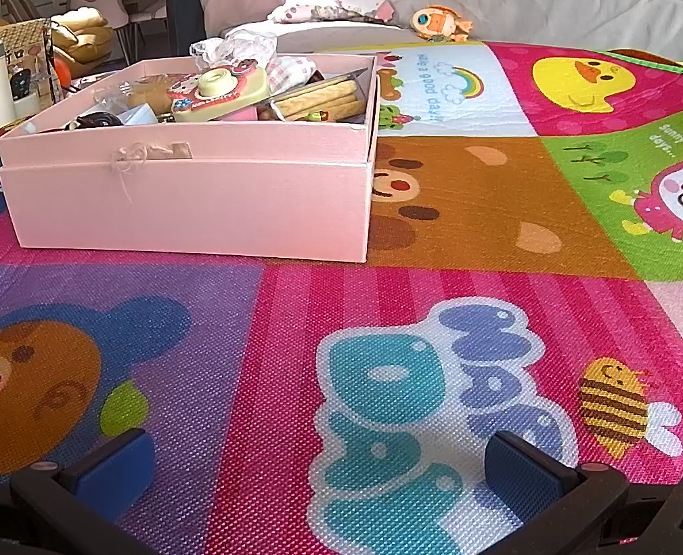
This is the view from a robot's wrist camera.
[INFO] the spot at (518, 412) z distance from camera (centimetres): 16.7
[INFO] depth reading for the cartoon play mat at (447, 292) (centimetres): 22.5
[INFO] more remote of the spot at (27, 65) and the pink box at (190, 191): spot at (27, 65)
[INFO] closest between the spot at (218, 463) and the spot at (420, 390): spot at (218, 463)
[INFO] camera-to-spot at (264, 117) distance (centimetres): 25.4
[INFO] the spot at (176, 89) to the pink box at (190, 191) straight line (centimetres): 8.6
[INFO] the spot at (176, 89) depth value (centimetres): 26.9
